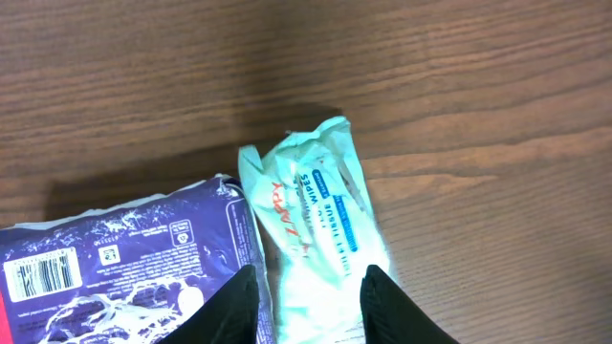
<question>Which way is the purple packet at pixel (109,276), left or right of the gripper jaws?</question>
<answer>left</answer>
<question>how far forward along the gripper's pointing direction is the barcode label at pixel (43,273) relative to the finger tips
(in centimeters)</question>
<answer>3.3</answer>
<question>Does reaching the barcode label at pixel (43,273) mean moving the hand left or right?</question>
<answer>left</answer>
<question>how far ahead along the gripper direction is the purple packet at pixel (109,276)
(in centimeters)</question>
<answer>3.3</answer>
